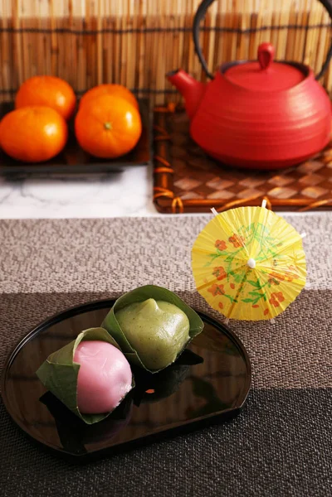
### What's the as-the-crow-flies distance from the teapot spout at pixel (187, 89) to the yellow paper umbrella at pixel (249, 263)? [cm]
It comes to 34.5 cm.

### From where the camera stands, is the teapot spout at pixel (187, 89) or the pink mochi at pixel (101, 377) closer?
The pink mochi is closer.

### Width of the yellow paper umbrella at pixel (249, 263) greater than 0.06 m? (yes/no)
Yes

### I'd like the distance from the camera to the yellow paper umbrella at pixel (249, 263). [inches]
About 28.8 in from the camera.

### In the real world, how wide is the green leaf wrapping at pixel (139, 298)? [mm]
Just about 63 mm.

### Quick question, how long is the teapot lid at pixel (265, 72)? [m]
Somewhere around 0.085 m.

